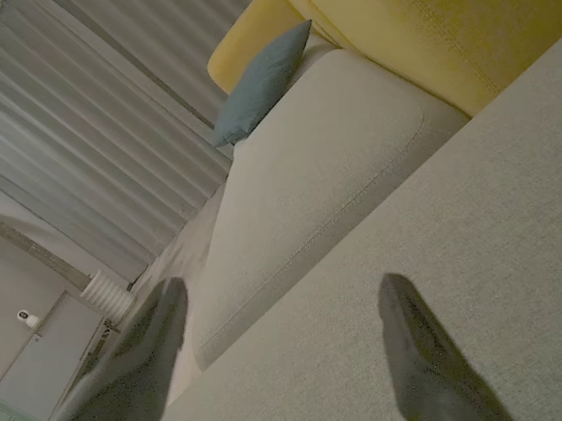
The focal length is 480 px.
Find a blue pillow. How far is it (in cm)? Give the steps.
Pixel: (261, 87)
Edge pixels: (221, 145), (303, 22)
Span in the image = √((303 − 221)² + (145 − 22)²) = 148 px
True span ≈ 54.2 cm
Distance = focal length × true span / span in the image = 480 × 54.2 / 148 = 175.8 cm
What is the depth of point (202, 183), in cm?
406.0
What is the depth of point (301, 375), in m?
0.361
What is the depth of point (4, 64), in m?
3.641
